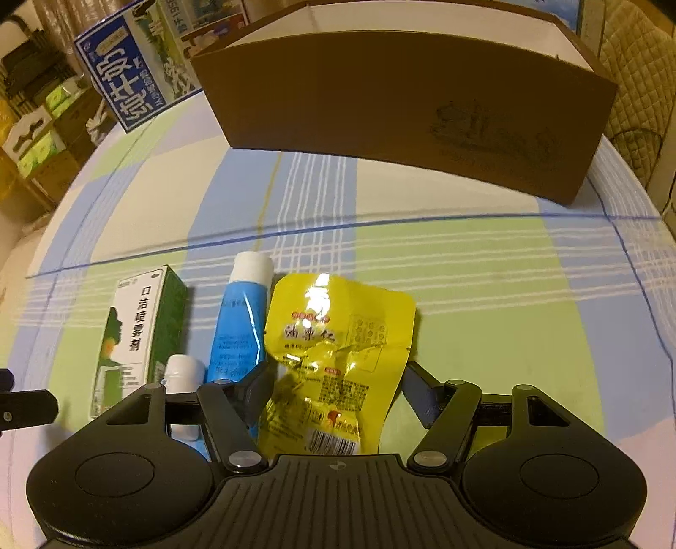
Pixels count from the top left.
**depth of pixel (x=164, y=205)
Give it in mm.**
286 mm

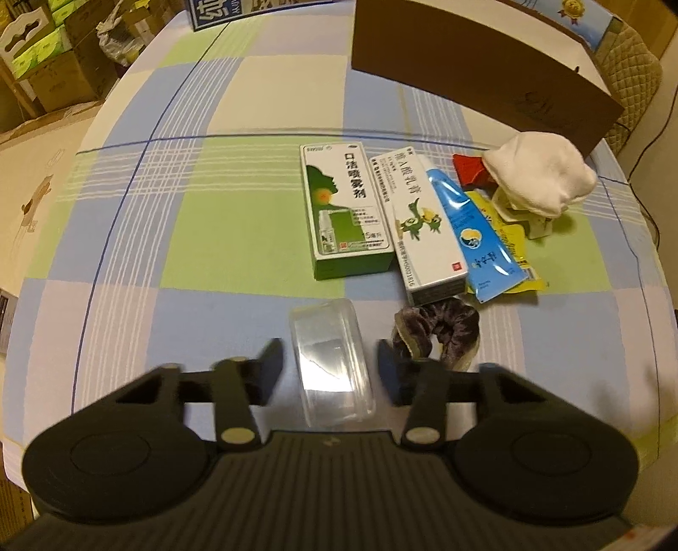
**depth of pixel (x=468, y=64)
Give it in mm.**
283 mm

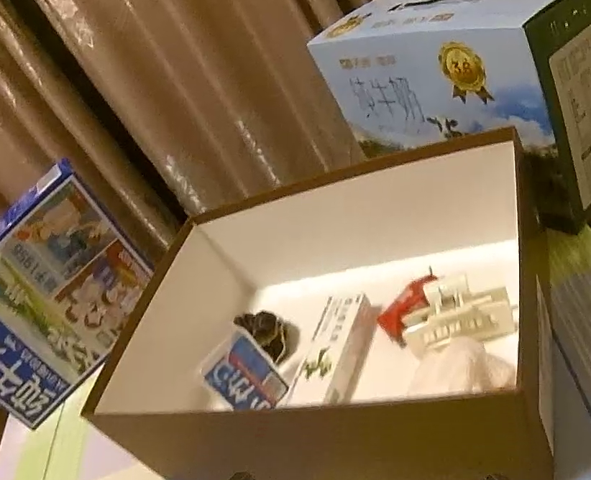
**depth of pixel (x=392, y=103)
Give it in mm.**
522 mm

